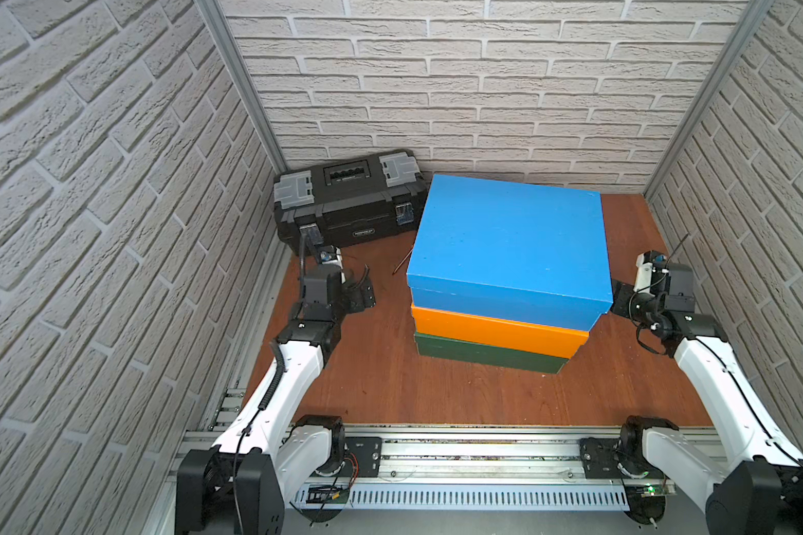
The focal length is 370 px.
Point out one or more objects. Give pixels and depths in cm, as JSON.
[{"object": "orange shoebox", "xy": [512, 334], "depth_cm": 68.2}, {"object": "green shoebox", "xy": [430, 346], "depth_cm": 81.3}, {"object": "blue shoebox", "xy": [464, 264], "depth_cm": 63.3}, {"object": "black grey toolbox", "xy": [391, 187], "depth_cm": 100.2}]
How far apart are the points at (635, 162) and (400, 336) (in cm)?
88.7
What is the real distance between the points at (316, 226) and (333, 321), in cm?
39.7
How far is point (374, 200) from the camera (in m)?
0.990
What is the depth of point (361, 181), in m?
1.024
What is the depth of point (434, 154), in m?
1.157
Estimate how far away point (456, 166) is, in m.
1.191
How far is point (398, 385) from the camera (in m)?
0.858
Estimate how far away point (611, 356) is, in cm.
89.6
